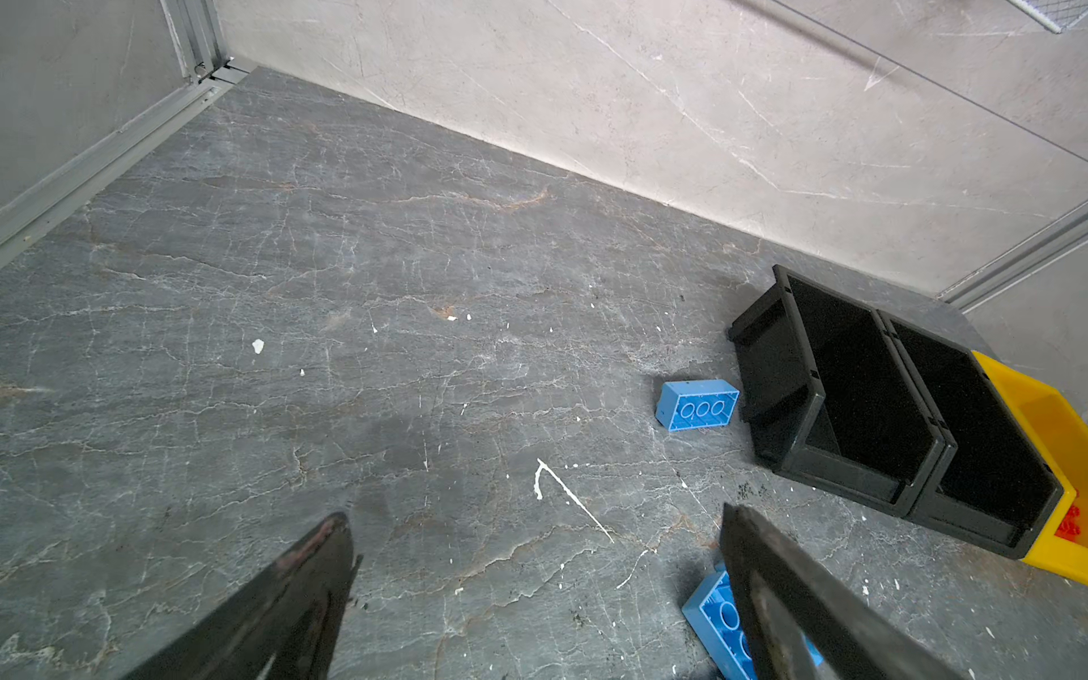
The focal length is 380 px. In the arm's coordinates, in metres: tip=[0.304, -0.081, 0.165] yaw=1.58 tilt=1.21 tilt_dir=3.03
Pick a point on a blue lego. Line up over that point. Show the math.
Blue lego: at (697, 402)
Going straight down, the gripper lands at: (455, 620)
Error right in the image ≈ 0.171 m
Error up in the image ≈ 0.135 m
Image right, in the arm's axes = (cos(yaw), sin(yaw)) = (cos(1.58), sin(1.58)) = (-0.009, 1.000)
Image up, in the arm's axes = (-sin(yaw), cos(yaw)) = (-1.000, -0.009)
Move = error right × image right + error up × image up = 0.171 × (-0.009, 1.000) + 0.135 × (-1.000, -0.009) = (-0.137, 0.170) m
Target = tip + move = (0.304, -0.081) + (-0.137, 0.170) = (0.167, 0.089) m
Distance to move = √((-0.137)² + 0.170²) = 0.218 m
Lined up before the move (within 0.02 m)? 0.218 ≥ 0.02, so no
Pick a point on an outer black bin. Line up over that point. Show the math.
Outer black bin: at (836, 412)
Going straight down, the gripper lands at: (455, 620)
Error right in the image ≈ 0.354 m
Error up in the image ≈ 0.163 m
Image right, in the arm's axes = (cos(yaw), sin(yaw)) = (cos(1.58), sin(1.58)) = (-0.009, 1.000)
Image up, in the arm's axes = (-sin(yaw), cos(yaw)) = (-1.000, -0.009)
Move = error right × image right + error up × image up = 0.354 × (-0.009, 1.000) + 0.163 × (-1.000, -0.009) = (-0.166, 0.353) m
Target = tip + move = (0.304, -0.081) + (-0.166, 0.353) = (0.138, 0.272) m
Distance to move = √((-0.166)² + 0.353²) = 0.390 m
Lined up before the move (within 0.02 m)? 0.390 ≥ 0.02, so no
